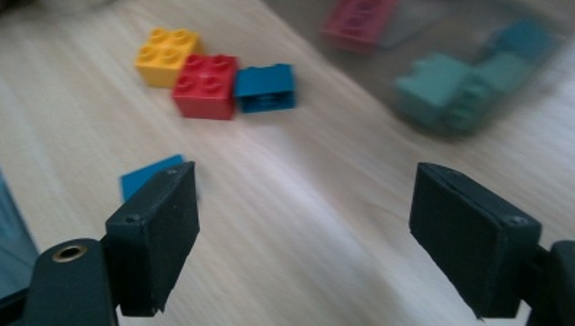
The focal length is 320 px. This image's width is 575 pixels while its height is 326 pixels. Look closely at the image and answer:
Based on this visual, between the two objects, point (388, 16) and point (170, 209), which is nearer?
point (170, 209)

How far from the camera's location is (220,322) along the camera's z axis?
0.127 meters

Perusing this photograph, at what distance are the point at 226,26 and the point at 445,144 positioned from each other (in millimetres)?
161

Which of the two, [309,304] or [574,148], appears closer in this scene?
[309,304]

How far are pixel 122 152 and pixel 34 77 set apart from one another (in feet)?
0.356

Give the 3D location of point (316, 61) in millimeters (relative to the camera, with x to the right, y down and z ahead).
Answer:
(18, -63, 194)

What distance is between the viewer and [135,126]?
18.2 centimetres

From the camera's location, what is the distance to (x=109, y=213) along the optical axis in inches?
6.12

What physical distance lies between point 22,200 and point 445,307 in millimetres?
212

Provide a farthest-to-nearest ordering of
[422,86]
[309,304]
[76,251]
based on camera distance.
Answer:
[422,86] > [309,304] > [76,251]

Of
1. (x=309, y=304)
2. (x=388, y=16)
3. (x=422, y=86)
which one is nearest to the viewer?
(x=309, y=304)

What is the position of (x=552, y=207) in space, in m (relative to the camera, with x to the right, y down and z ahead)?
(0.115, 0.019, 0.139)

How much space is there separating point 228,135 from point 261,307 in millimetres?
89

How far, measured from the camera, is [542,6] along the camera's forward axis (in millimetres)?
201

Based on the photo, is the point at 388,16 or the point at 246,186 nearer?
the point at 246,186

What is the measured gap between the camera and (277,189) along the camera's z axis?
0.154 metres

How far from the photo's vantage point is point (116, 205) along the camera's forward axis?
0.517 feet

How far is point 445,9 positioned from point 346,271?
181mm

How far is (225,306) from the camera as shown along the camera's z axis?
0.425 ft

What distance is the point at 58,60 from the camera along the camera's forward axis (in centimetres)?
22.0

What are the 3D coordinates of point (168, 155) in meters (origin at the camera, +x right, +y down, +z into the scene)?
(-0.065, -0.004, 0.170)

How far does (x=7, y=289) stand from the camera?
0.225 m

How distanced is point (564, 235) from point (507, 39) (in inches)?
3.91
